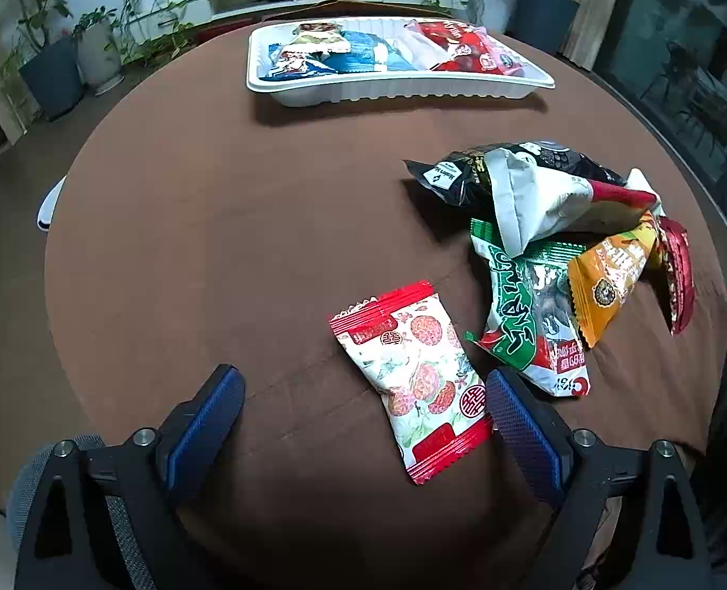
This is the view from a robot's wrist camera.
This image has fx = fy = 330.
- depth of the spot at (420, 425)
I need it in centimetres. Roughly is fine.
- 12 centimetres
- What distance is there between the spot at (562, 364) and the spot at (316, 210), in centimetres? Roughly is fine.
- 16 centimetres
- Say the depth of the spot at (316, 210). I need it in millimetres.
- 185 millimetres
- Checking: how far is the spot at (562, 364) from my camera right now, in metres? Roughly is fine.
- 0.13 metres
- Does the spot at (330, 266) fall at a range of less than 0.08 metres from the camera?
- no
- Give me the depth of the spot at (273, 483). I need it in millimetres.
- 117 millimetres
